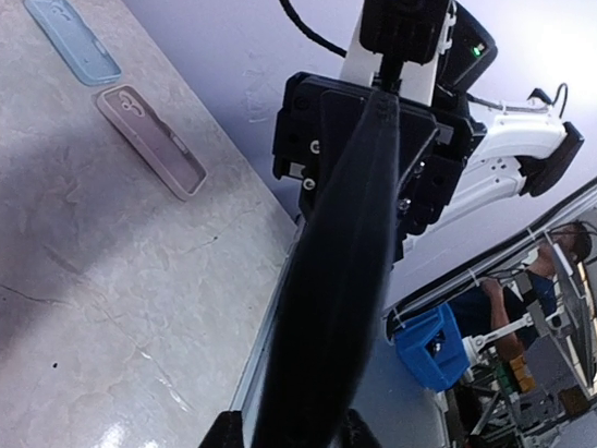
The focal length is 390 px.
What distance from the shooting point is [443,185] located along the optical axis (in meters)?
0.192

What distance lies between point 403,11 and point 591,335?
710 millimetres

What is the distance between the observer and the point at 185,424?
23.5 cm

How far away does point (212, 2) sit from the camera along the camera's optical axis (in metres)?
0.607

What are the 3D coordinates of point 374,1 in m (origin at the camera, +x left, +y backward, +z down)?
(-0.032, -0.139, -0.092)

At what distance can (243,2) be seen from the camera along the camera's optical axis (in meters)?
0.601

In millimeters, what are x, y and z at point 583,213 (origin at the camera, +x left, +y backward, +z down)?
(-578, -633, -26)

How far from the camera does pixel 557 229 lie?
25.61 inches

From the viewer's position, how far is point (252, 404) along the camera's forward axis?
0.306 meters

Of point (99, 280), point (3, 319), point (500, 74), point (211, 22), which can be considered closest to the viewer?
point (3, 319)

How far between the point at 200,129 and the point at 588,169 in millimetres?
725

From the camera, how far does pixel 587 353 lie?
2.014ft

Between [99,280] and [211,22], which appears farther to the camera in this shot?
[211,22]

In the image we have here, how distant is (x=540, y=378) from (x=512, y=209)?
12.315 ft

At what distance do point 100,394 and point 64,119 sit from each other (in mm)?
239

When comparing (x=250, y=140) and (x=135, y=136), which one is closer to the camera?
(x=135, y=136)

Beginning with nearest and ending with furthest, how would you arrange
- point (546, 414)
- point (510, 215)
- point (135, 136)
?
point (135, 136), point (510, 215), point (546, 414)

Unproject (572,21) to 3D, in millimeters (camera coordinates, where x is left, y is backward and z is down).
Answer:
(-506, -514, -374)

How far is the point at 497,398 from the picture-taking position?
3311 mm

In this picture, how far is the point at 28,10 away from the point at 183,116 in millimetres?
260

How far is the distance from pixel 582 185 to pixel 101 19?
2.935ft

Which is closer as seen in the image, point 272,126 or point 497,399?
point 272,126

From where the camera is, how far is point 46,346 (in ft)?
0.593
